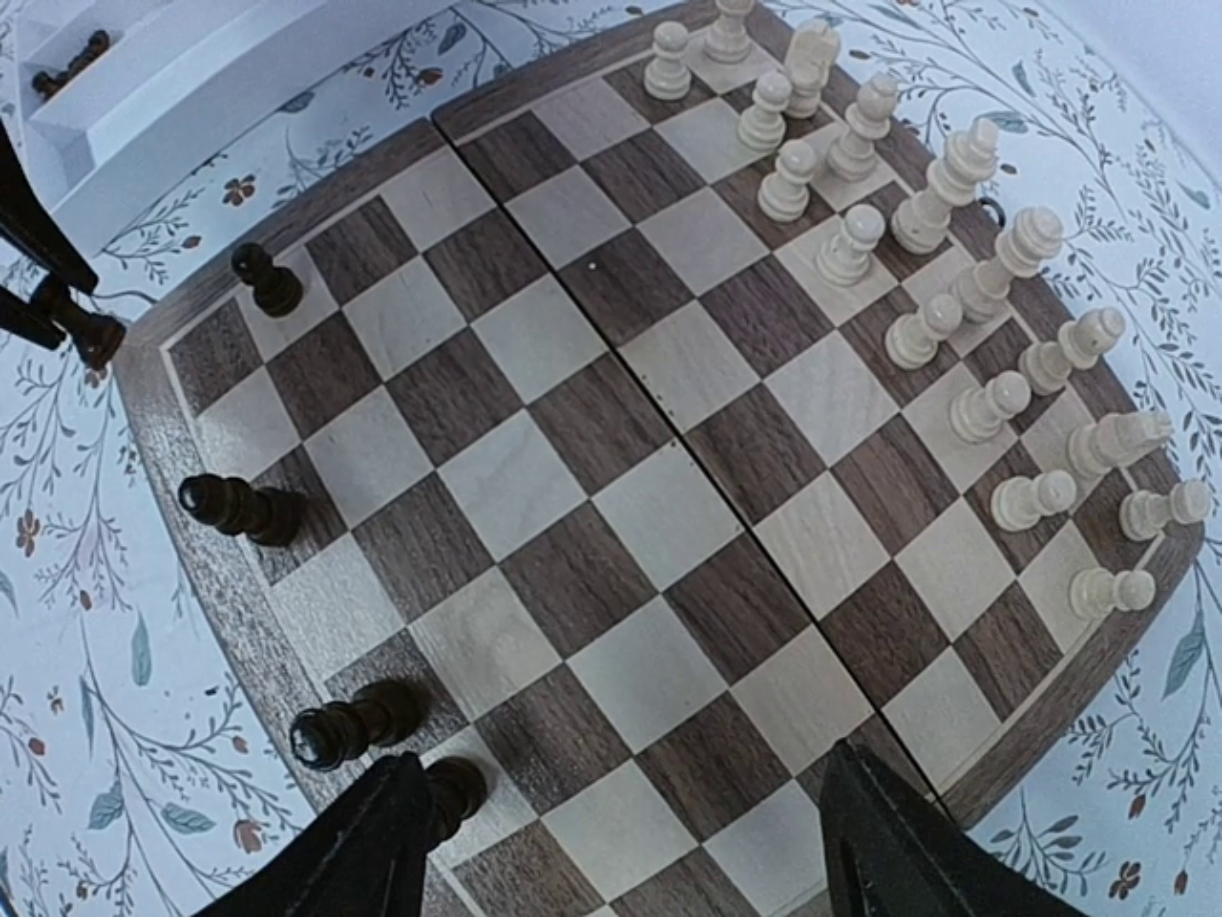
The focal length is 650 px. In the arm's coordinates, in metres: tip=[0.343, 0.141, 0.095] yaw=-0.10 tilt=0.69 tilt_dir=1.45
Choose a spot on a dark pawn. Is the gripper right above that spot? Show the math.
Dark pawn: at (277, 287)
Spot straight below the gripper: (618, 725)
Offset right in the picture ≈ -0.101 m
Offset up in the picture ≈ 0.122 m
Picture right, in the arm's axes = (cos(yaw), sin(yaw)) = (cos(-0.10), sin(-0.10)) = (0.995, -0.100)
Picture up, in the arm's axes = (-sin(yaw), cos(yaw)) = (0.100, 0.995)
Move = offset right × picture right + offset up × picture up = -0.101 × (0.995, -0.100) + 0.122 × (0.100, 0.995) = (-0.088, 0.131) m
Target = tip + move = (0.343, 0.141) + (-0.088, 0.131) = (0.255, 0.272) m
Distance to move = √((-0.088)² + 0.131²) = 0.158 m
Lined up (within 0.02 m)? 0.158 ≥ 0.02, so no
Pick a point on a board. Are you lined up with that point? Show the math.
Board: at (638, 505)
Spot straight below the gripper: (618, 725)
Offset right in the picture ≈ 0.006 m
Offset up in the picture ≈ 0.057 m
Picture right, in the arm's axes = (cos(yaw), sin(yaw)) = (cos(-0.10), sin(-0.10)) = (0.995, -0.100)
Picture up, in the arm's axes = (-sin(yaw), cos(yaw)) = (0.100, 0.995)
Move = offset right × picture right + offset up × picture up = 0.006 × (0.995, -0.100) + 0.057 × (0.100, 0.995) = (0.012, 0.056) m
Target = tip + move = (0.343, 0.141) + (0.012, 0.056) = (0.355, 0.197) m
Distance to move = √(0.012² + 0.056²) = 0.057 m
Lined up (within 0.02 m)? 0.057 ≥ 0.02, so no
